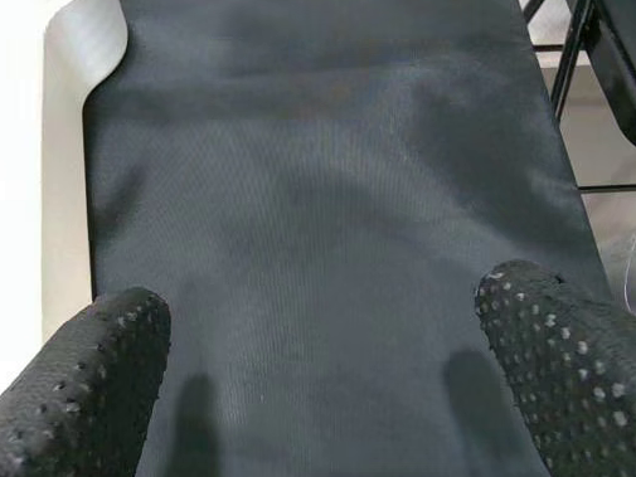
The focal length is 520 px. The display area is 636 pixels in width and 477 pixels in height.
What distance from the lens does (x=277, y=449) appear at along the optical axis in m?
0.150

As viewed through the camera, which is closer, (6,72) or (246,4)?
(6,72)

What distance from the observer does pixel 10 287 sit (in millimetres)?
140

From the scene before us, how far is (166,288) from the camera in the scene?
17.4 centimetres

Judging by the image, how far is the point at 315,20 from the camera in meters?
0.229

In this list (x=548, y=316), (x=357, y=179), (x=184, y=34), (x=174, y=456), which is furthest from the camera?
(x=184, y=34)

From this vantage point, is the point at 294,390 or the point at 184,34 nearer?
the point at 294,390

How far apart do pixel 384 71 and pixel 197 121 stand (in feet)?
0.260

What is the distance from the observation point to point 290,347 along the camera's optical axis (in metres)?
0.164

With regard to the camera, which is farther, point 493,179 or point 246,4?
point 246,4

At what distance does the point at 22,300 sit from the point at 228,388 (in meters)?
0.065

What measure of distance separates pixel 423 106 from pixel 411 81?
0.013 metres

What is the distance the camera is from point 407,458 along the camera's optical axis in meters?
0.149

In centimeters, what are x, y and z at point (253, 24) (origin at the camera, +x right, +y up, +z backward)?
(-2.9, 9.4, -22.8)

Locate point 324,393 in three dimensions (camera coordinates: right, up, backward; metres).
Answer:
(0.001, -0.048, -0.157)

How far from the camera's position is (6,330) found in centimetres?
13.4

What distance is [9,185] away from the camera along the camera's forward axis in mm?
154

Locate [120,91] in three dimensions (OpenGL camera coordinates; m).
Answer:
(-0.083, 0.062, -0.213)

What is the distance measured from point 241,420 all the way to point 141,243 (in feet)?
0.238

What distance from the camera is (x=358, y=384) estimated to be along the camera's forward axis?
159mm

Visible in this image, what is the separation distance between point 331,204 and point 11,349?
0.111m

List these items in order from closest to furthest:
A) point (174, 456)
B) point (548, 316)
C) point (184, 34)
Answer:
1. point (548, 316)
2. point (174, 456)
3. point (184, 34)

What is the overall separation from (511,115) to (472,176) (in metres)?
0.034
